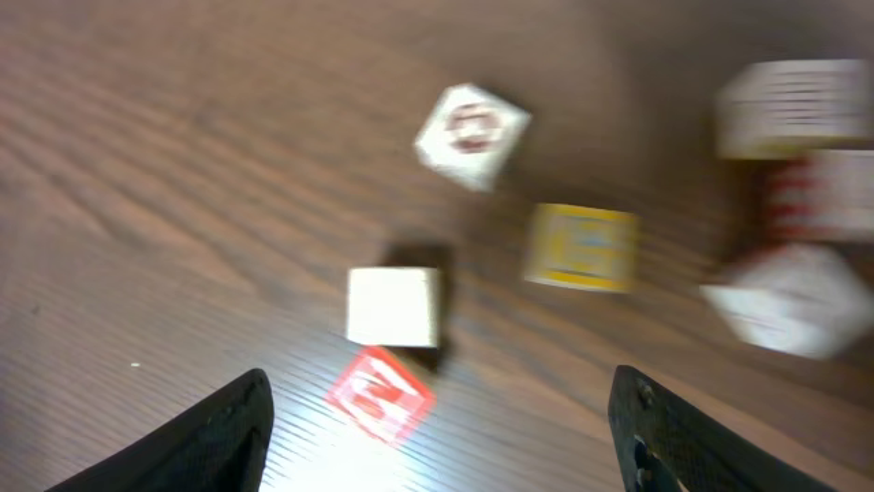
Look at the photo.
Drawing a vertical line through the cream cube @ column 790, row 298, how many of the whitish block @ column 474, row 125 and the cream cube @ column 790, row 298 lie strictly to its left in the picture: none or one? Answer: one
Counting pixel columns from the left edge, does the whitish block @ column 474, row 125 sit in a lower-numbered column than the cream cube @ column 790, row 298? Answer: yes
If you read the image row by row starting at the top edge, which of the cream cube @ column 790, row 298 or the whitish block @ column 474, row 125 comes up first? Answer: the whitish block
